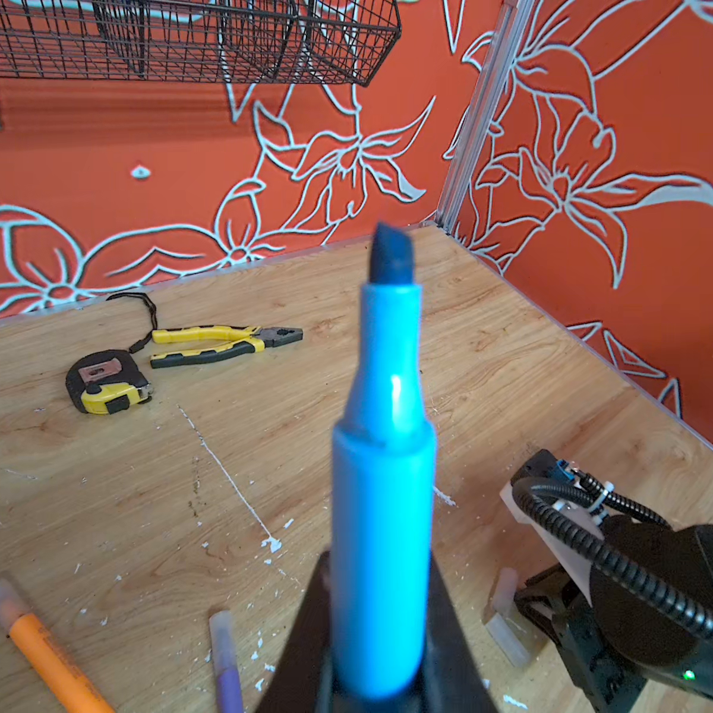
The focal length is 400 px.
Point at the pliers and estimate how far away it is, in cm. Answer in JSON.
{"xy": [244, 340], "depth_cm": 48.6}
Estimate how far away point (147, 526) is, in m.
0.344
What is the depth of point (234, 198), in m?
0.570
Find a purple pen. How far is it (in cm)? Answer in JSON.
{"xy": [228, 687], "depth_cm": 27.9}
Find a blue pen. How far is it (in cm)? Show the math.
Position in the image: (382, 432)
Opposite edges: (333, 461), (435, 463)
Size in the image = √((435 − 333)² + (463 − 461)²) = 102 px
True size ≈ 1.4 cm
Depth = focal length × true size / size in the image = 400 × 1.4 / 102 = 5.5 cm
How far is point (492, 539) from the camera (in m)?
0.397
